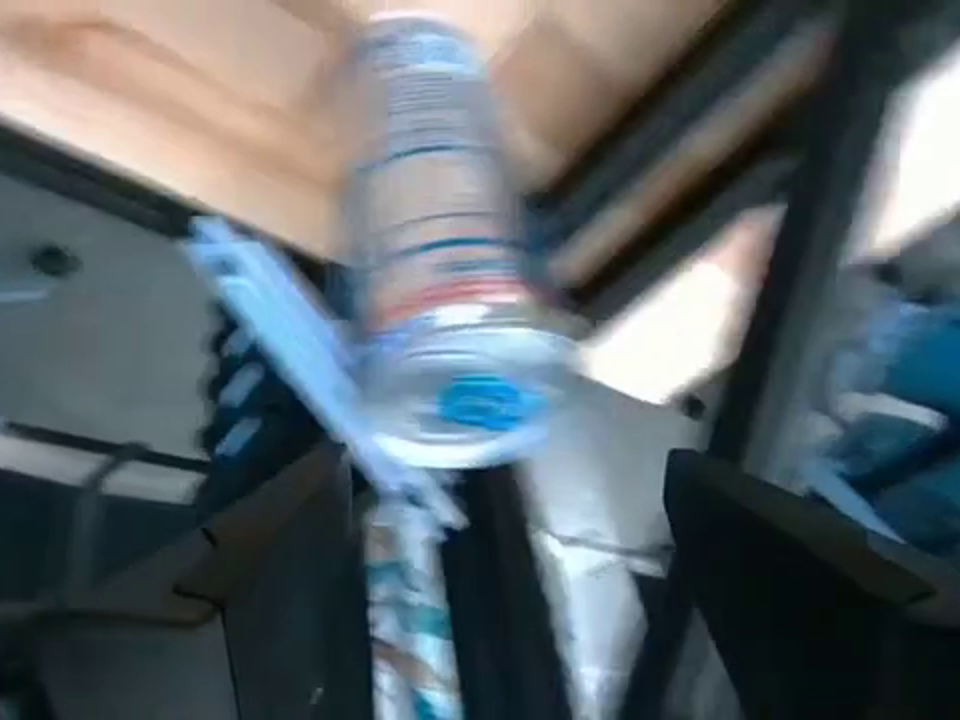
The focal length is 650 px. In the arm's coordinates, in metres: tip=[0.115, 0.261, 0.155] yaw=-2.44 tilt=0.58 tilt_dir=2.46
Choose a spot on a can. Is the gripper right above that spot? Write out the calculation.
Can: at (443, 261)
Going straight down, the gripper lands at: (440, 27)
Gap right in the image ≈ -0.008 m
Gap up in the image ≈ -0.008 m
Image right, in the arm's axes = (cos(yaw), sin(yaw)) = (cos(-2.44), sin(-2.44)) = (-0.764, -0.645)
Image up, in the arm's axes = (-sin(yaw), cos(yaw)) = (0.645, -0.764)
Move = gap right × image right + gap up × image up = -0.008 × (-0.764, -0.645) + (-0.008) × (0.645, -0.764) = (0.001, 0.011) m
New position = tip + move = (0.115, 0.261) + (0.001, 0.011) = (0.116, 0.272) m
Distance to move = √(0.001² + 0.011²) = 0.011 m
Lined up (within 0.02 m)? 0.011 < 0.02, so yes
